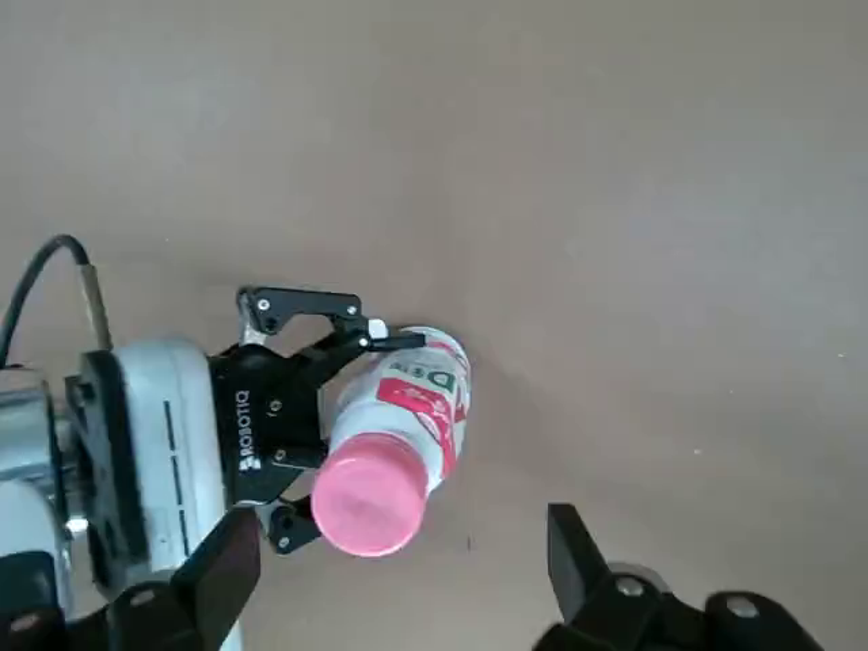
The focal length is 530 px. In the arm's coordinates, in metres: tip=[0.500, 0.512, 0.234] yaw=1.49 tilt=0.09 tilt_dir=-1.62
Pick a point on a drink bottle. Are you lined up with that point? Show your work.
Drink bottle: at (407, 422)
Where the gripper would land: (417, 479)
Gap right in the picture ~ -0.008 m
Gap up in the picture ~ 0.011 m
Picture right, in the arm's axes = (cos(yaw), sin(yaw)) = (cos(1.49), sin(1.49)) = (0.081, 0.997)
Picture up, in the arm's axes = (-sin(yaw), cos(yaw)) = (-0.997, 0.081)
Move = gap right * picture right + gap up * picture up = -0.008 * (0.081, 0.997) + 0.011 * (-0.997, 0.081) = (-0.012, -0.007) m
Target = tip + move = (0.500, 0.512) + (-0.012, -0.007) = (0.488, 0.505) m
Length of the move = sqrt((-0.012)**2 + (-0.007)**2) = 0.014 m
Lined up (within 0.02 m)? 0.014 < 0.02, so yes
